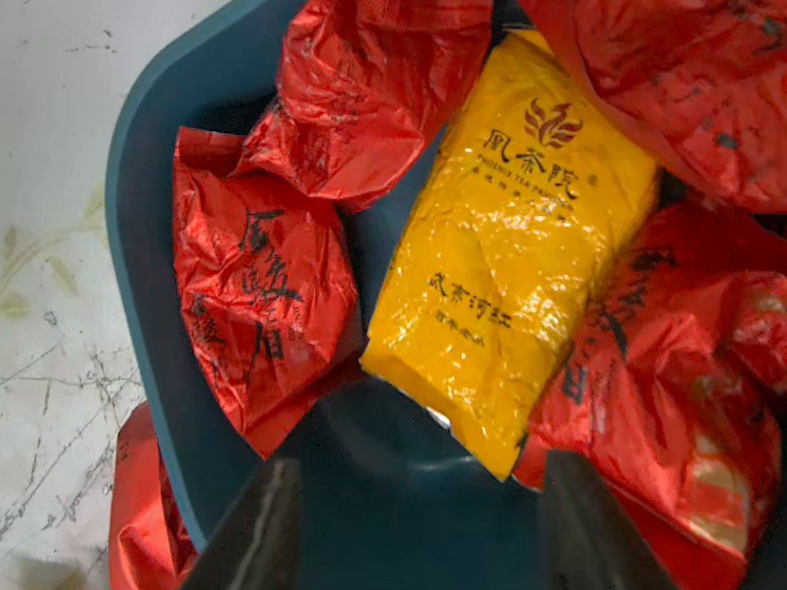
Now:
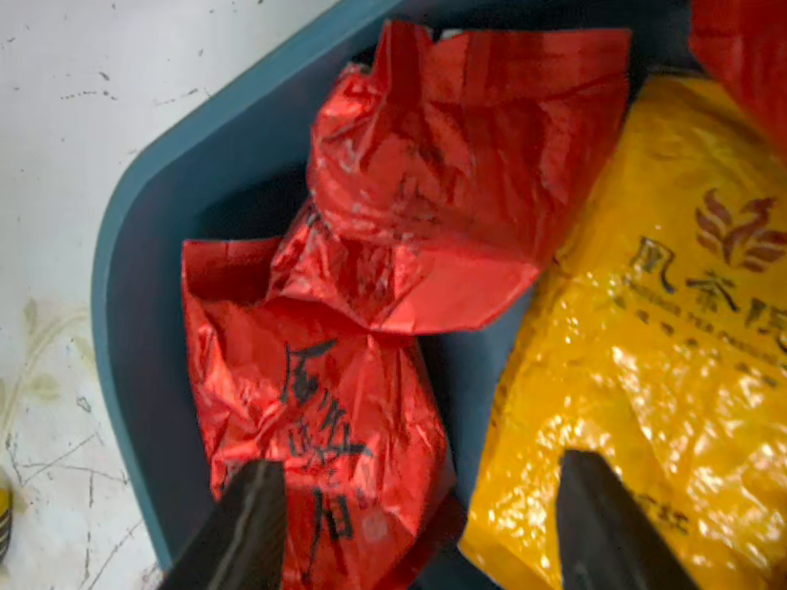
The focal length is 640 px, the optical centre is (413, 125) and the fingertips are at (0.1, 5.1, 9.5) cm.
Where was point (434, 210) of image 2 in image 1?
[358, 90]
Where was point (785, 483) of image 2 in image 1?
[568, 287]
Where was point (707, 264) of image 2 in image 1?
[529, 144]
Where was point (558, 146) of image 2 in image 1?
[442, 63]
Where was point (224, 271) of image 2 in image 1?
[206, 154]
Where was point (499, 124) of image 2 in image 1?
[405, 44]
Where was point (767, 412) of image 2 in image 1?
[558, 239]
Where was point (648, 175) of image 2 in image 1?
[499, 91]
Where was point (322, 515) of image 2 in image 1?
[261, 340]
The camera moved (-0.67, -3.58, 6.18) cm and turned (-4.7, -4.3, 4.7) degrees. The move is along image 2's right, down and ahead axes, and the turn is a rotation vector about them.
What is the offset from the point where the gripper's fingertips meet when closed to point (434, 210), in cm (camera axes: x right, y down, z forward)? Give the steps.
Same point in image 1: (358, 90)
Lens distortion: small
With the camera's turn undone = (358, 90) rotated by (4.7, 4.3, -4.7) degrees = (401, 40)
Shift in y = 40 - 210 = -170 px
Pixels from centre = 40 - 125 = -85 px
Depth = (focal length × move down - pixels from centre × move ahead) / shift = (640 × (-3.58) - (-85) × 6.18) / (-170) = (-2291.2 - (-525.3)) / (-170) = -1765.9 / (-170) = 10.4 cm
Right of the camera = (x - centre x) × depth / focal length = (434 - 413) × 10.4 / 640 = 0.3 cm
Down from the camera = (y - centre y) × depth / focal length = (210 - 125) × 10.4 / 640 = 1.4 cm
Offset = (right, down, depth) - fingertips = (0.3, 1.4, 10.4) - (0.1, 5.1, 9.5) = (0.2, -3.7, 0.9) cm
Between the fingers? no
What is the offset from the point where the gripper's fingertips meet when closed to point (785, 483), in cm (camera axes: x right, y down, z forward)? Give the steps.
Same point in image 1: (568, 287)
Lens distortion: small
With the camera's turn undone = (568, 287) rotated by (4.7, 4.3, -4.7) degrees = (628, 220)
Shift in y = 220 - 483 = -263 px
Pixels from centre = 220 - 125 = 95 px
Depth = (focal length × move down - pixels from centre × move ahead) / shift = (640 × (-3.58) - 95 × 6.18) / (-263) = (-2291.2 - 587.1) / (-263) = -2878.3 / (-263) = 10.9 cm
Right of the camera ≈ 6.3 cm
Down from the camera ≈ 5.7 cm
Offset = (right, down, depth) - fingertips = (6.3, 5.7, 10.9) - (0.1, 5.1, 9.5) = (6.2, 0.6, 1.4) cm
Between the fingers? no
